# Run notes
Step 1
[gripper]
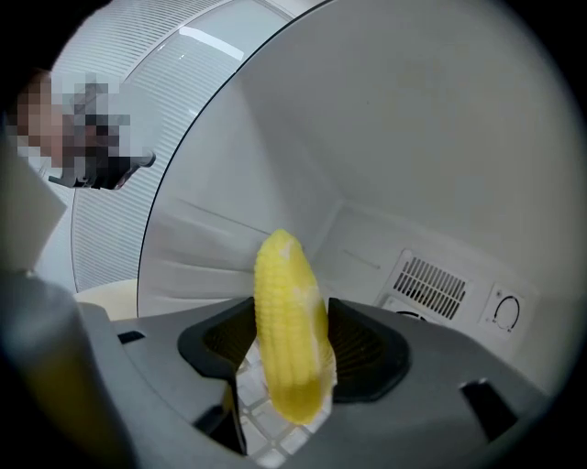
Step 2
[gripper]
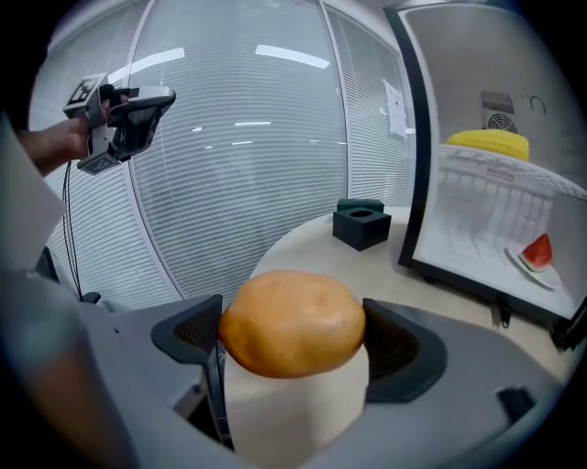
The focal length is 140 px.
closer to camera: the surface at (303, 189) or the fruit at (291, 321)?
The fruit at (291, 321)
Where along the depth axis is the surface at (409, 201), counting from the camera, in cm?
128.6 centimeters
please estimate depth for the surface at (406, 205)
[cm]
127.9 centimeters
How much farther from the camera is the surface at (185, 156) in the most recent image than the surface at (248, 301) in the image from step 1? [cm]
34.6 centimeters
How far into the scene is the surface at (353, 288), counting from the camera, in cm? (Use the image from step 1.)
17.4 centimeters
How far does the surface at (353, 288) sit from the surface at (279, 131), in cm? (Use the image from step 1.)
20.0 centimeters
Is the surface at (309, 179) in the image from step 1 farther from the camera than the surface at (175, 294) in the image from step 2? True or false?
False
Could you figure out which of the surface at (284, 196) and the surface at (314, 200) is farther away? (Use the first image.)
The surface at (314, 200)
